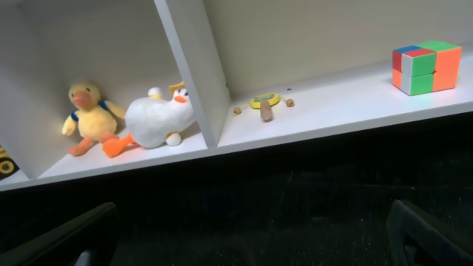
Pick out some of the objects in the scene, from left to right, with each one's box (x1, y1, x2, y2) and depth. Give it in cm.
- yellow plush duck: [62, 83, 126, 156]; 44.1 cm
- white plush duck: [103, 82, 194, 157]; 34.5 cm
- yellow rattle drum: [234, 93, 294, 122]; 38.4 cm
- colorful puzzle cube: [392, 41, 462, 95]; 28.3 cm

